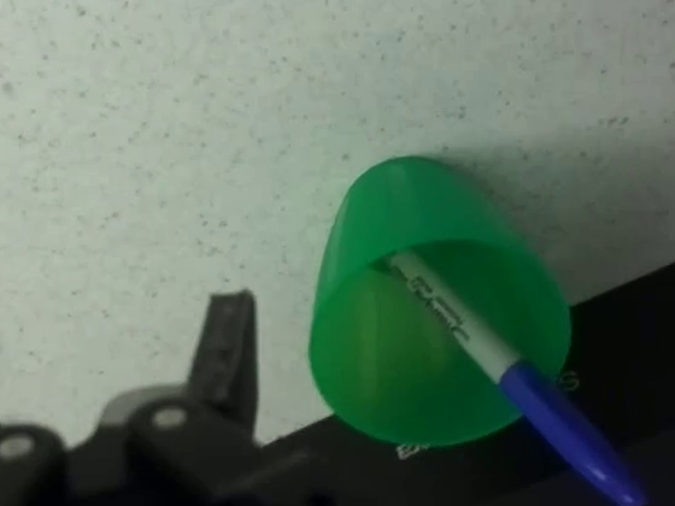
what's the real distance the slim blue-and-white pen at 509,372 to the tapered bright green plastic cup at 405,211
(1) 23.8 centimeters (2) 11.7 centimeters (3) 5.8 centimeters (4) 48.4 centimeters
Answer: 3
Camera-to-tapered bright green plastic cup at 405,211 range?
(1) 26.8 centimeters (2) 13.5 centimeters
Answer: 1
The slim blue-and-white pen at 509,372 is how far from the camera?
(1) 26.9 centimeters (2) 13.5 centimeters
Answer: 1
